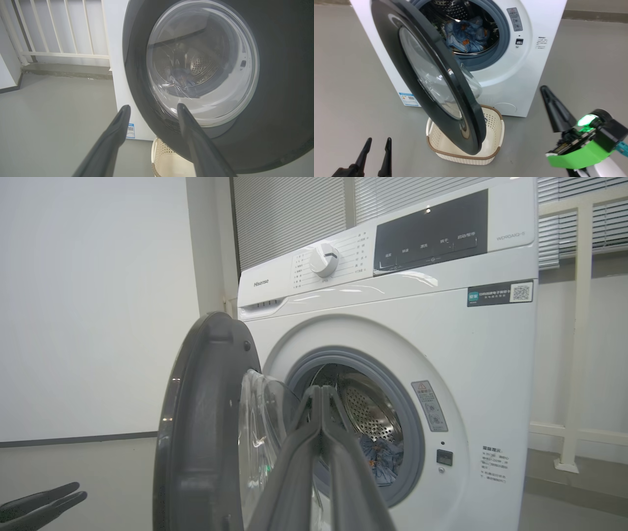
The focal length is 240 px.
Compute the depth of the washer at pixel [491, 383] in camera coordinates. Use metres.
0.303 m.
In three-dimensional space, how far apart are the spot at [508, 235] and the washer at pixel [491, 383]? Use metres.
0.179 m.
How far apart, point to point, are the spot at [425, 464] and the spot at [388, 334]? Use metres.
0.223 m.
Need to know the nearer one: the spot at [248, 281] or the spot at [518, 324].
The spot at [518, 324].
